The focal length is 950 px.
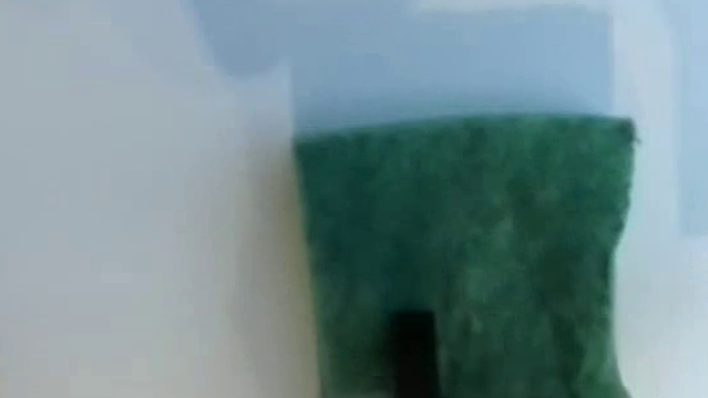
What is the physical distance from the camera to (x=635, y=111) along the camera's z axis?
0.188 m

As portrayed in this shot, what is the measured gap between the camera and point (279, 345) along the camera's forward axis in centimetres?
19.2

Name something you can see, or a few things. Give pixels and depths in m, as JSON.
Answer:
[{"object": "green sponge", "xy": [473, 224], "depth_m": 0.185}]

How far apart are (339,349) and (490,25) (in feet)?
0.230

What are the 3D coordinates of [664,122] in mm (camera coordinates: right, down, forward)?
(63, -15, 189)

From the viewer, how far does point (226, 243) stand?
18.8cm

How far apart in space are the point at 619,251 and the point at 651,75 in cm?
3.6

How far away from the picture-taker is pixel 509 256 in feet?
0.611

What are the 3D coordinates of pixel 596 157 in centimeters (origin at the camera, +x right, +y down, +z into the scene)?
(4.8, -0.8, 18.5)

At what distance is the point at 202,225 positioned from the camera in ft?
0.613

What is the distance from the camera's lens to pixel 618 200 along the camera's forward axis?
0.613ft

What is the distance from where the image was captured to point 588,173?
185mm

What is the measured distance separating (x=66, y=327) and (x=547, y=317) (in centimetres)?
9.6

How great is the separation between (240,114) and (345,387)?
58 millimetres

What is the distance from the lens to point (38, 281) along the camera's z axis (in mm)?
187
